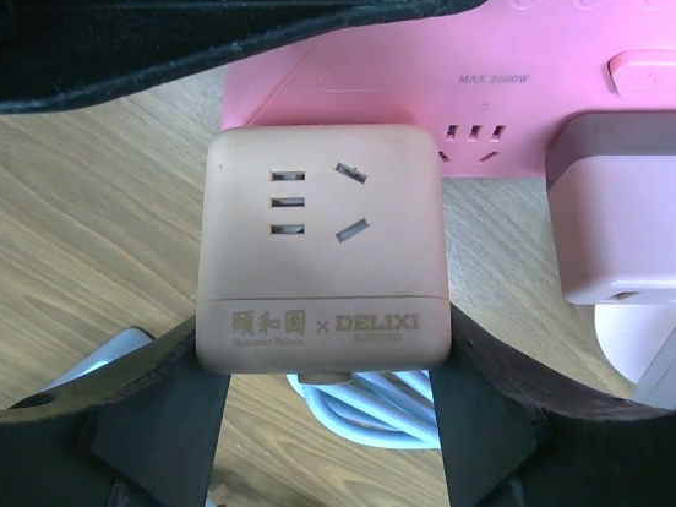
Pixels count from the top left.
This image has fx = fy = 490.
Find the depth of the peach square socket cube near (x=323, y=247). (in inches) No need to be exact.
The camera is 4in from the peach square socket cube near (x=323, y=247).
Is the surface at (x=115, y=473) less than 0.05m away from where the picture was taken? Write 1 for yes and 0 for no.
0
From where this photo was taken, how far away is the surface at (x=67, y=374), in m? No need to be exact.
Depth: 0.24m.
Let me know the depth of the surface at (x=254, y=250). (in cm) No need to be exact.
About 11cm.
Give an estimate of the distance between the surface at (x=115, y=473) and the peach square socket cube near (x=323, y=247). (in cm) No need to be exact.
approx 6cm
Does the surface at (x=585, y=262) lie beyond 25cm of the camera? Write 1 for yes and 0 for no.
0
